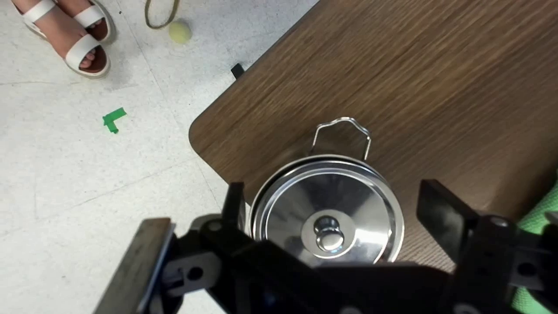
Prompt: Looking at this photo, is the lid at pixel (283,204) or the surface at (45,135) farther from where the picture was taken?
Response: That's the surface at (45,135).

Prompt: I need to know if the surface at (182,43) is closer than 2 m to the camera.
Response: Yes.

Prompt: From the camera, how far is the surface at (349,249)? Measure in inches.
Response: 7.2 in.

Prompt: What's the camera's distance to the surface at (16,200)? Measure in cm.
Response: It's about 97.6 cm away.

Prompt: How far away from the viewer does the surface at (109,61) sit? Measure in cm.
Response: It's roughly 80.4 cm from the lens.

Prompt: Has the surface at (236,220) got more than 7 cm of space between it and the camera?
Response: Yes.

